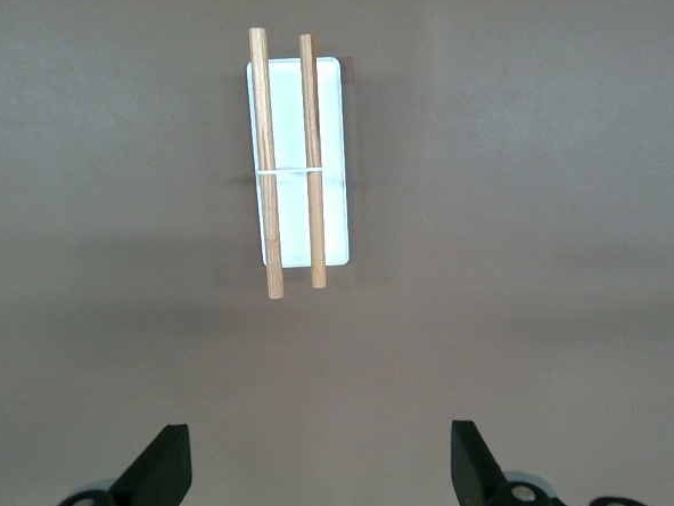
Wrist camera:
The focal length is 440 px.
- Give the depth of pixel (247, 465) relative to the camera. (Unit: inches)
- Approx. 23.7 inches
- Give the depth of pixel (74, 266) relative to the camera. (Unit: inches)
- Approx. 21.7 inches
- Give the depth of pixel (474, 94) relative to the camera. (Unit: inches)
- Approx. 20.0 inches
